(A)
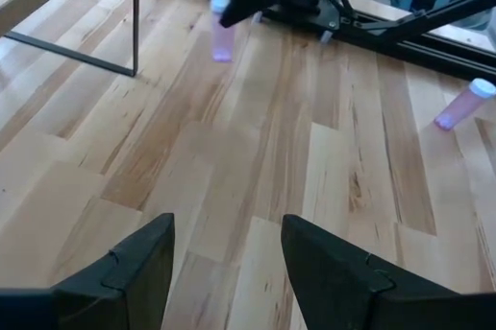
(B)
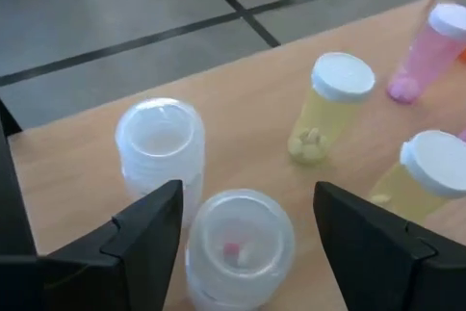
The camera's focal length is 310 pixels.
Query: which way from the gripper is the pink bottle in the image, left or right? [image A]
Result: right
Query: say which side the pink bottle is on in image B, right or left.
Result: right
